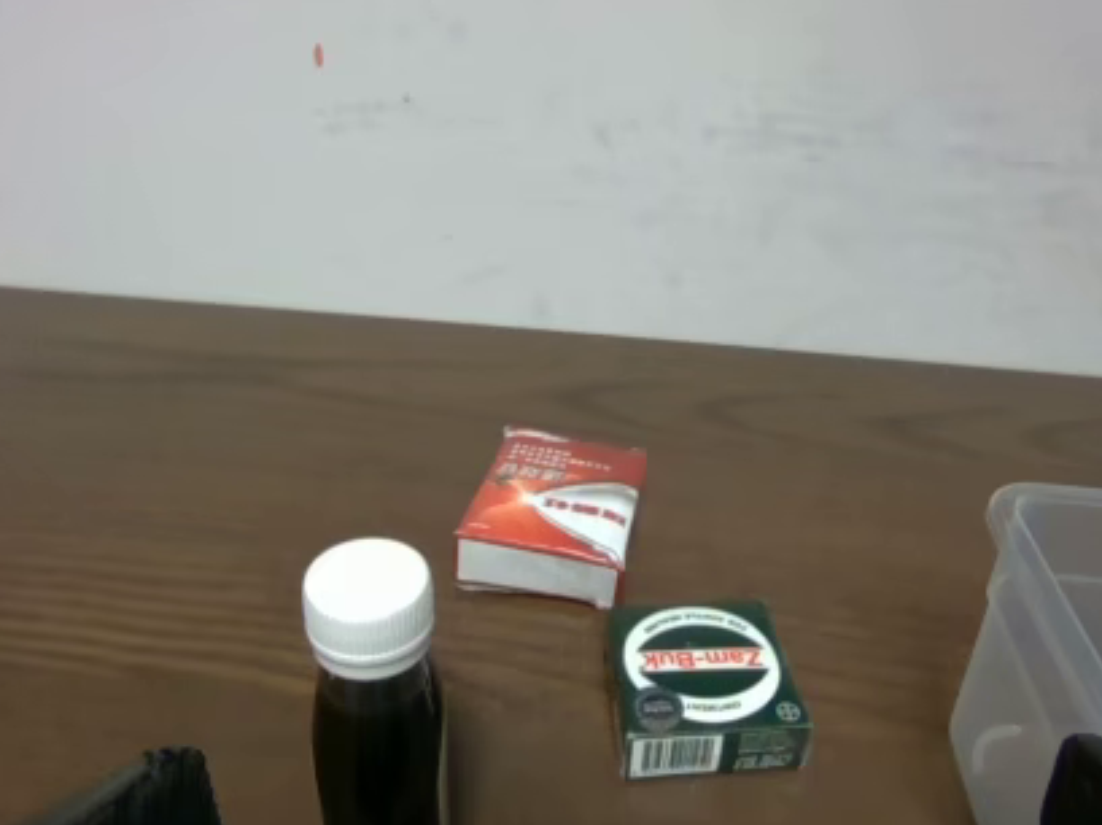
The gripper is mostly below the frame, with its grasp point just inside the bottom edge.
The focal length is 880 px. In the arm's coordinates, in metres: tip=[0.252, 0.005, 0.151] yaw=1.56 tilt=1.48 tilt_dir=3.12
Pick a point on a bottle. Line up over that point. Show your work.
Bottle: pixel (378, 726)
Going straight down, the gripper lands: below the image
Offset right in the image ≈ -0.047 m
Offset up in the image ≈ 0.081 m
Image right, in the arm's axes = (cos(yaw), sin(yaw)) = (cos(1.56), sin(1.56)) = (0.011, 1.000)
Image up, in the arm's axes = (-sin(yaw), cos(yaw)) = (-1.000, 0.011)
Move = offset right × image right + offset up × image up = -0.047 × (0.011, 1.000) + 0.081 × (-1.000, 0.011) = (-0.082, -0.046) m
New position = tip + move = (0.252, 0.005) + (-0.082, -0.046) = (0.170, -0.041) m
Distance to move = √((-0.082)² + (-0.046)²) = 0.094 m
Lined up to begin with (within 0.02 m)? 0.094 ≥ 0.02, so no
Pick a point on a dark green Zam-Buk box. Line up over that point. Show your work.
Dark green Zam-Buk box: pixel (715, 718)
Going straight down, the gripper lands: below the image
Offset right in the image ≈ 0.047 m
Offset up in the image ≈ 0.143 m
Image right, in the arm's axes = (cos(yaw), sin(yaw)) = (cos(1.56), sin(1.56)) = (0.011, 1.000)
Image up, in the arm's axes = (-sin(yaw), cos(yaw)) = (-1.000, 0.011)
Move = offset right × image right + offset up × image up = 0.047 × (0.011, 1.000) + 0.143 × (-1.000, 0.011) = (-0.142, 0.049) m
New position = tip + move = (0.252, 0.005) + (-0.142, 0.049) = (0.110, 0.054) m
Distance to move = √((-0.142)² + 0.049²) = 0.150 m
Lined up to begin with (within 0.02 m)? 0.150 ≥ 0.02, so no
